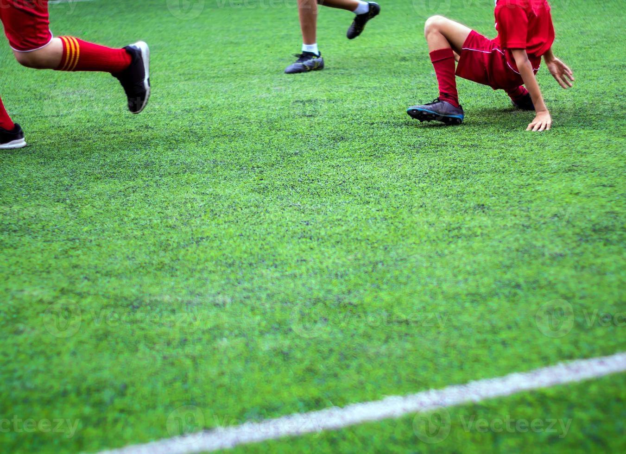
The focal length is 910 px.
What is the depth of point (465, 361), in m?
2.076
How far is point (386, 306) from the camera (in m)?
2.230
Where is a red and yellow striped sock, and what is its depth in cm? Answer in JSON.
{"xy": [91, 57], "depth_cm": 315.7}
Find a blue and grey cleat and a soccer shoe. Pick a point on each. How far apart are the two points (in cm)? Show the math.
Blue and grey cleat: pixel (438, 112), depth ~ 323.8 cm
Soccer shoe: pixel (136, 76), depth ~ 325.5 cm
Difference across the image ~ 108.8 cm
Depth difference = 325.5 - 323.8 = 1.7 cm
Distance = sqrt(difference across the image**2 + depth difference**2) = sqrt(108.8**2 + 1.7**2) = 108.8 cm
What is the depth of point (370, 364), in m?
2.086
